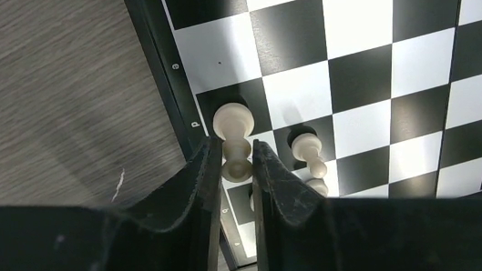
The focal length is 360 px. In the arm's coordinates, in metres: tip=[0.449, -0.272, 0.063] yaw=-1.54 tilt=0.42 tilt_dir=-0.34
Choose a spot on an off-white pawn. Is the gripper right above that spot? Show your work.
Off-white pawn: pixel (232, 124)
Where the gripper would land: (237, 142)
Error right in the picture ≈ 0.000 m
Error up in the picture ≈ 0.002 m
Picture right, in the arm's axes = (cos(yaw), sin(yaw)) = (cos(-1.54), sin(-1.54)) = (0.031, -1.000)
Picture up, in the arm's axes = (-sin(yaw), cos(yaw)) = (1.000, 0.031)
Move = error right × picture right + error up × picture up = 0.000 × (0.031, -1.000) + 0.002 × (1.000, 0.031) = (0.002, 0.000) m
Target = tip + move = (0.449, -0.272) + (0.002, 0.000) = (0.451, -0.272) m
Distance to move = √(0.002² + 0.000²) = 0.002 m
Lined up (within 0.02 m)? 0.002 < 0.02, so yes
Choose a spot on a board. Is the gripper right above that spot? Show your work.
Board: pixel (363, 13)
Where the gripper would land: (237, 142)
Error right in the picture ≈ 0.059 m
Error up in the picture ≈ 0.047 m
Picture right, in the arm's axes = (cos(yaw), sin(yaw)) = (cos(-1.54), sin(-1.54)) = (0.031, -1.000)
Picture up, in the arm's axes = (-sin(yaw), cos(yaw)) = (1.000, 0.031)
Move = error right × picture right + error up × picture up = 0.059 × (0.031, -1.000) + 0.047 × (1.000, 0.031) = (0.049, -0.058) m
Target = tip + move = (0.449, -0.272) + (0.049, -0.058) = (0.498, -0.330) m
Distance to move = √(0.049² + (-0.058)²) = 0.076 m
Lined up (within 0.02 m)? 0.076 ≥ 0.02, so no
